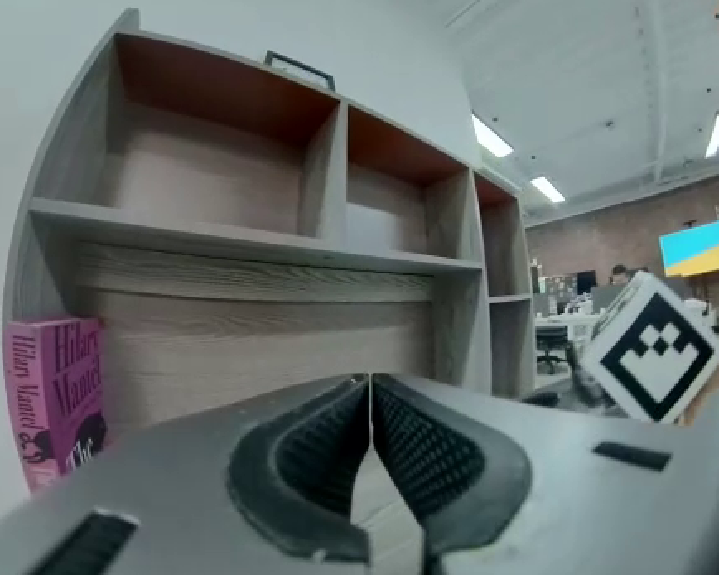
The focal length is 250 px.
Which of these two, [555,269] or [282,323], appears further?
[555,269]

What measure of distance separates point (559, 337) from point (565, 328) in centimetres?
14.2

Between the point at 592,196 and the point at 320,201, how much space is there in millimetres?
5724

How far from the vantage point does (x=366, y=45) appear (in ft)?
1.64

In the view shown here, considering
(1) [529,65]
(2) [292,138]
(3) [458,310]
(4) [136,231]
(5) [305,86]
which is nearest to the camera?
(4) [136,231]

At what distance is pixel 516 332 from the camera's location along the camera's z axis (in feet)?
1.99

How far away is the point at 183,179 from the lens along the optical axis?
11.09 inches

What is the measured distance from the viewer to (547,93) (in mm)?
1609

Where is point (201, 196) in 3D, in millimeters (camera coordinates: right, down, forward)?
(-221, -120, 296)

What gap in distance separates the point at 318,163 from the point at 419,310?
34.9cm

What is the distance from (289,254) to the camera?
279mm

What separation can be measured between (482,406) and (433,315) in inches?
18.83

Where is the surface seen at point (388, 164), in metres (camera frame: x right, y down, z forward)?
(0.057, -0.241, 0.449)

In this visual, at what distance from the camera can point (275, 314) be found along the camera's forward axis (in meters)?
0.35

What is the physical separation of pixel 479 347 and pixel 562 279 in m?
2.54

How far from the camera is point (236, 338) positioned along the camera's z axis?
1.060 feet

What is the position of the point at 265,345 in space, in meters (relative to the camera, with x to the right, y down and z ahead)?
(-0.132, 0.085, 0.346)

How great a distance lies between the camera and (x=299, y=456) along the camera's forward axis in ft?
0.22

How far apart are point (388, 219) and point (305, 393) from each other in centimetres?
44.1

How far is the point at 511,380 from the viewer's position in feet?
2.02

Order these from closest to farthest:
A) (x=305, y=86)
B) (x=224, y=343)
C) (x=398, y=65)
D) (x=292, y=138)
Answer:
(x=305, y=86), (x=224, y=343), (x=292, y=138), (x=398, y=65)

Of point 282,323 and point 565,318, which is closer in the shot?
point 282,323

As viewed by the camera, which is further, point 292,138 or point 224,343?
point 292,138
